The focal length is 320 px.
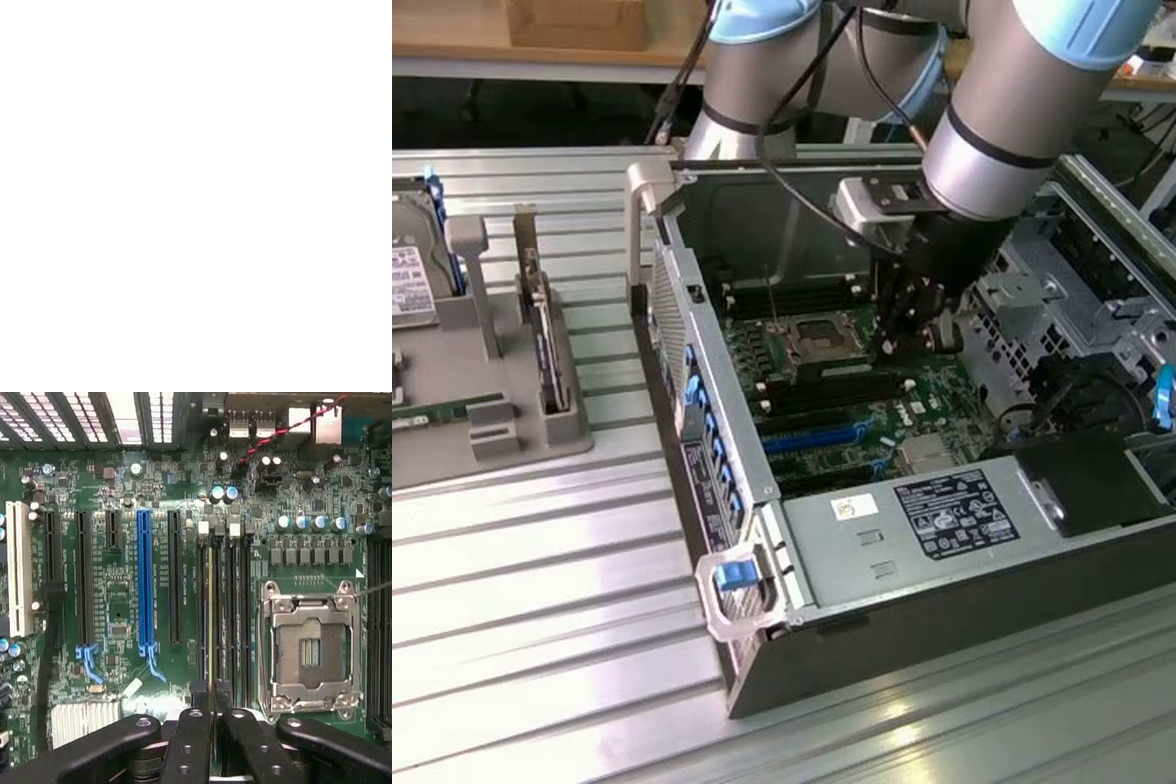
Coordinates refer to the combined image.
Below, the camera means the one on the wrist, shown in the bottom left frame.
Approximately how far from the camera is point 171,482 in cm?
22.3

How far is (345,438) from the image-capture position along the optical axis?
0.23m

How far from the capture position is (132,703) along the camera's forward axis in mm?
223

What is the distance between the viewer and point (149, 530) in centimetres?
21.3

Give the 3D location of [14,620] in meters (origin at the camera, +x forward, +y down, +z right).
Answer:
(0.203, 0.021, -0.116)

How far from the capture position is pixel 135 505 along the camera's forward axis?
22.2 centimetres

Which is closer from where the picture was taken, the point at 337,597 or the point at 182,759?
the point at 182,759

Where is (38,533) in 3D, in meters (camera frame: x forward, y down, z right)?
(0.216, -0.037, -0.107)

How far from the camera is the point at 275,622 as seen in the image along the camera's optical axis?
0.737 ft

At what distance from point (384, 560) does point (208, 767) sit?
0.702 ft

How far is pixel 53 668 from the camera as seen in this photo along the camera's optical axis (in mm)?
219

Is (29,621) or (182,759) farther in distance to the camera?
(29,621)

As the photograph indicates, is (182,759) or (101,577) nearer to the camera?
(182,759)

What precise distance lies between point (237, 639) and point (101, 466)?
0.501ft

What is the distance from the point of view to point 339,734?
94 mm

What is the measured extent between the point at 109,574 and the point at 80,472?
72mm

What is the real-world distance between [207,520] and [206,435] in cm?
5.9
